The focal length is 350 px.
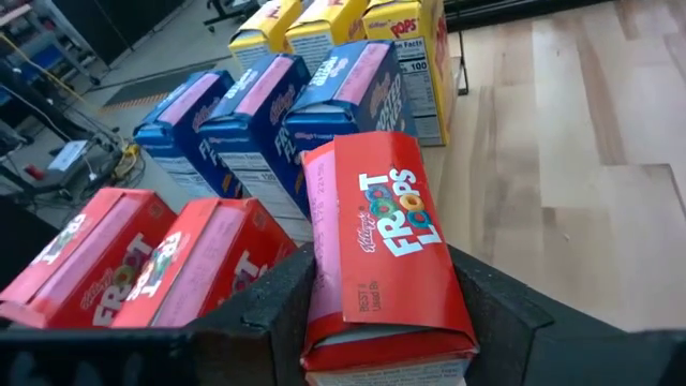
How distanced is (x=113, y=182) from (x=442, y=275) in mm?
2889

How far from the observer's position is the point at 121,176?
2462 mm

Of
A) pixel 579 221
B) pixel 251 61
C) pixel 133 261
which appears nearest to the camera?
pixel 133 261

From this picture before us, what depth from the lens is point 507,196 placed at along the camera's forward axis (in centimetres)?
29.4

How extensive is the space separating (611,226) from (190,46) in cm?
452.3

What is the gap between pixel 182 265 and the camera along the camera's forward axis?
12.3cm

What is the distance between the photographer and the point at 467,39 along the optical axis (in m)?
0.48

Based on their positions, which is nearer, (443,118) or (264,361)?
(264,361)

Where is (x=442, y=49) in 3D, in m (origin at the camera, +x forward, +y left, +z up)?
(0.266, -0.074, 0.113)

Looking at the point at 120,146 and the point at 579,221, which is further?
the point at 120,146

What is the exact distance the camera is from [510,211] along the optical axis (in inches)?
11.18

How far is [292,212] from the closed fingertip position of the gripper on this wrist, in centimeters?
14.3

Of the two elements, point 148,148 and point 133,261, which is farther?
point 148,148

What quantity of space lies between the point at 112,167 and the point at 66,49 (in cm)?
278.8

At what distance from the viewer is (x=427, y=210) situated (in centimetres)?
9.3

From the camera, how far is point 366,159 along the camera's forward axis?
10.3cm

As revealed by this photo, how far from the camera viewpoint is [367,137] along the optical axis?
0.360ft

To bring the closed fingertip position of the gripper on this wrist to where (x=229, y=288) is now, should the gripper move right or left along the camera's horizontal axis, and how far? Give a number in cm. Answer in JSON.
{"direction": "left", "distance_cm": 5.2}

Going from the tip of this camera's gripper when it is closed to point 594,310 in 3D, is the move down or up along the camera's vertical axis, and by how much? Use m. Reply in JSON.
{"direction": "down", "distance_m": 0.053}

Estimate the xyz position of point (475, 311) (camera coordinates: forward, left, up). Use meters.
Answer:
(0.079, -0.029, -0.026)

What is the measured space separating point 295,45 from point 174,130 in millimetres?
110

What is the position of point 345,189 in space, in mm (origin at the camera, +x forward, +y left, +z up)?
(96, 0, 2)

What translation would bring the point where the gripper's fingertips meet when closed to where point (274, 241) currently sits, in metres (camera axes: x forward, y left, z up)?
(0.041, 0.041, -0.001)

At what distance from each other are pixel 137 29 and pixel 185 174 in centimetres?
563.8

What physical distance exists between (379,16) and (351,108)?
102mm

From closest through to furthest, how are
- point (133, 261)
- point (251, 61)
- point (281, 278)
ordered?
point (281, 278)
point (133, 261)
point (251, 61)

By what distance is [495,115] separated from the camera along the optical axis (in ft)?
1.19
